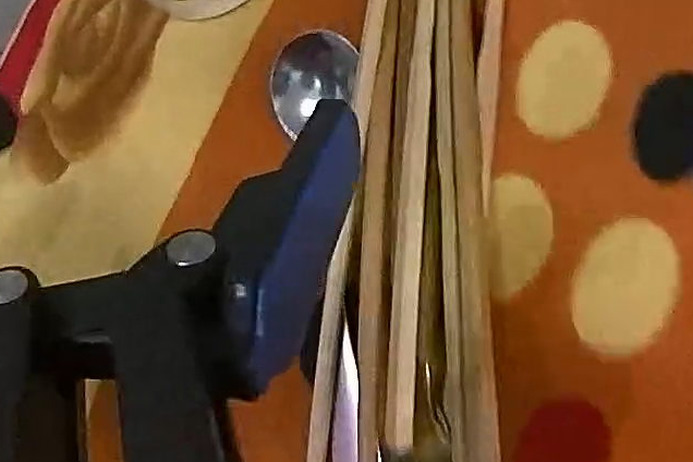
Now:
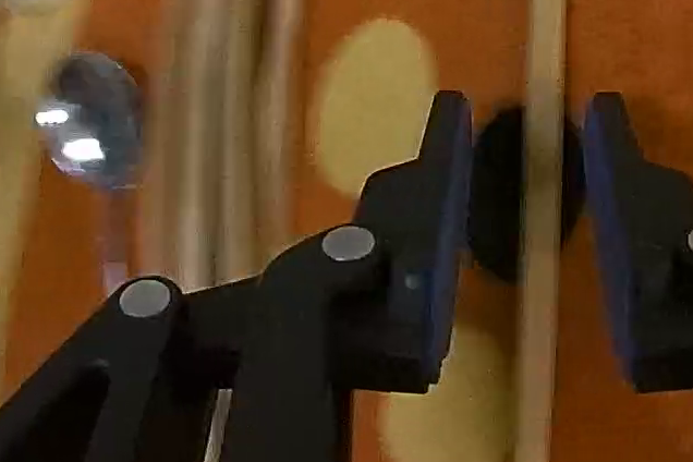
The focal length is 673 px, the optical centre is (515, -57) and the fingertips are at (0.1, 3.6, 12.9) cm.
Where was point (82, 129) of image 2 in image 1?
[308, 87]
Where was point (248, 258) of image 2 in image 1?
[470, 179]
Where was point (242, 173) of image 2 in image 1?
[468, 119]
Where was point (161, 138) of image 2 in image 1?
[379, 97]
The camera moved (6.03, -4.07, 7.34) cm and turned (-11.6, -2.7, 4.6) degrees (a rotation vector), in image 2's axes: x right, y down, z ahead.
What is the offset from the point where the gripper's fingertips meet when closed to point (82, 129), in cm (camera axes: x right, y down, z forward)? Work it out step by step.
Same point in image 1: (308, 87)
Lens distortion: too large to triangulate
Estimated depth: about 15.2 cm
Right of the camera: about -11.9 cm
Down from the camera: about 5.1 cm
From the fingertips = (right, down, depth) - fingertips = (-11.9, 5.1, 15.2) - (0.1, 3.6, 12.9) = (-12.0, 1.5, 2.3) cm
Is that point where the fingertips would close? no
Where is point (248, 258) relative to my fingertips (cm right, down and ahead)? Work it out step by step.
Same point in image 1: (470, 179)
Lens distortion: too large to triangulate
Estimated depth: about 13.7 cm
Right of the camera: about -6.3 cm
Down from the camera: about 7.4 cm
From the fingertips = (right, down, depth) - fingertips = (-6.3, 7.4, 13.7) - (0.1, 3.6, 12.9) = (-6.4, 3.8, 0.8) cm
Is that point where the fingertips would close? no
